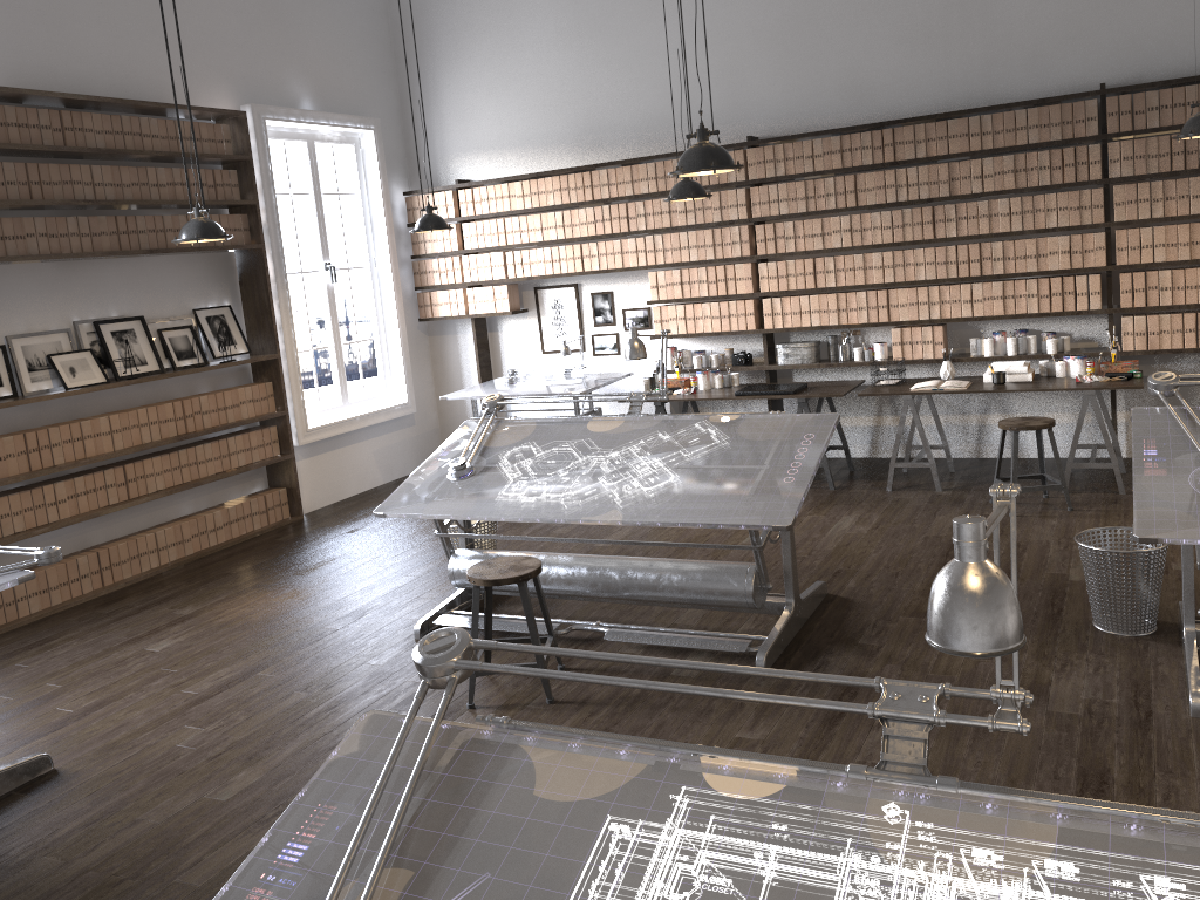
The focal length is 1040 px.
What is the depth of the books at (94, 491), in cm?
642.7
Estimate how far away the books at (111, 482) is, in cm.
655.2
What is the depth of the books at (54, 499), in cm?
619.0
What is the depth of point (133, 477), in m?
6.649
